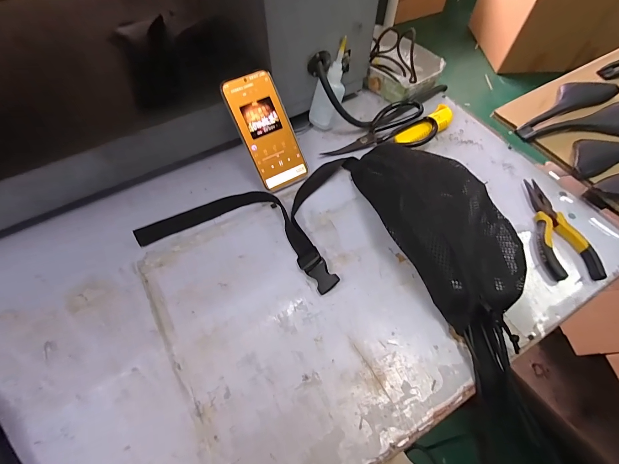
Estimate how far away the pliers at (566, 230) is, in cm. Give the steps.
Opposite edges: (532, 179), (596, 281)
Physical size across the line of sight ≈ 16.3 cm
Apparent size = √((596 - 532)² + (281 - 179)²) = 120 px
Focal length ≈ 310 px
Distance from the camera = focal length × physical size / apparent size = 310 × 16.3 / 120 = 42.1 cm
